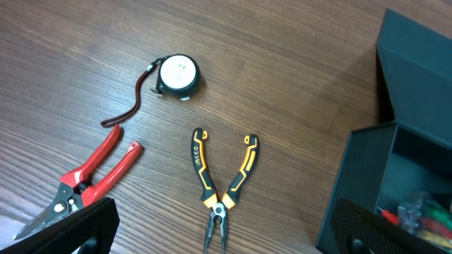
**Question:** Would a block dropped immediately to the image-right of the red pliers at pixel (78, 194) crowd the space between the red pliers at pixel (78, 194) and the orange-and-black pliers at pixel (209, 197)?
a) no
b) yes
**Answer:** b

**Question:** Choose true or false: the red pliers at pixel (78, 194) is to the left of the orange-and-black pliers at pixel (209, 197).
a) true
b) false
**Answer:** a

